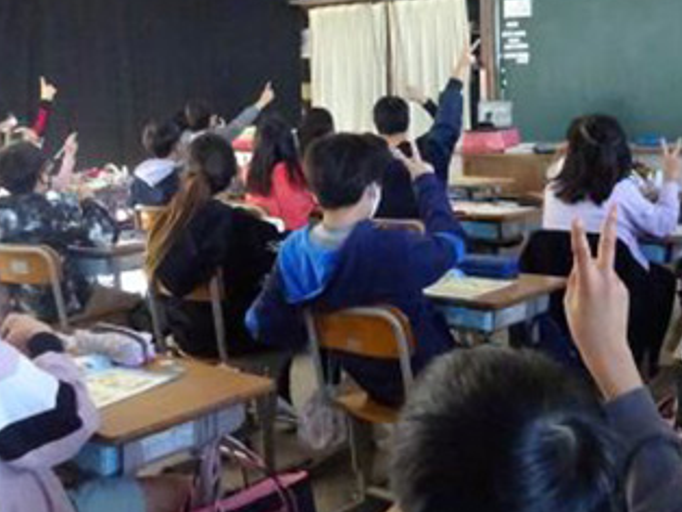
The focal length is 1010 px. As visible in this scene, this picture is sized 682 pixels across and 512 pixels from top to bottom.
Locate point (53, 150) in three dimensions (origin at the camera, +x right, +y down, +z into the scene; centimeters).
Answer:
(-201, -75, 726)

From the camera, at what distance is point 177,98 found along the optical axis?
795 centimetres

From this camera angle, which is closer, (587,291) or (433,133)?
(587,291)

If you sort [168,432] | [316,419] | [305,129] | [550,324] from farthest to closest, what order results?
[305,129]
[550,324]
[316,419]
[168,432]

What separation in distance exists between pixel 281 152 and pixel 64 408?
2901 mm

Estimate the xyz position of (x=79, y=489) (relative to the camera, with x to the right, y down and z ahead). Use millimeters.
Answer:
(-538, 481, 2162)

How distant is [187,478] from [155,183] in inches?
122

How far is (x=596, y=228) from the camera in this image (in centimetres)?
374

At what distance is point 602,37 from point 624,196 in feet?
11.6

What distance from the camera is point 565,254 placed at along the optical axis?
3709 millimetres

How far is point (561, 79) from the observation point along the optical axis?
285 inches

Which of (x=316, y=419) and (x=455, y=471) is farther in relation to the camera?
(x=316, y=419)

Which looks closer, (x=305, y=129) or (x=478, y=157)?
(x=305, y=129)

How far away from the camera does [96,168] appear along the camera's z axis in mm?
7448

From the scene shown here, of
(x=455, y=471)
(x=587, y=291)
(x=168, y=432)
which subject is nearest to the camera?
(x=455, y=471)

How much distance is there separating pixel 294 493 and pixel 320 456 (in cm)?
161

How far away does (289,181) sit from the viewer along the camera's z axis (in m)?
4.71

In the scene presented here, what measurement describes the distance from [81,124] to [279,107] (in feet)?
6.27

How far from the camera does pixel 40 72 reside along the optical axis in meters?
7.19

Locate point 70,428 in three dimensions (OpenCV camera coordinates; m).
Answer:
(-0.51, 0.32, 1.97)

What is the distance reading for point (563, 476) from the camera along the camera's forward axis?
0.84m

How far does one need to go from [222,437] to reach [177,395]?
0.15 m

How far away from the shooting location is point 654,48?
6.72 m
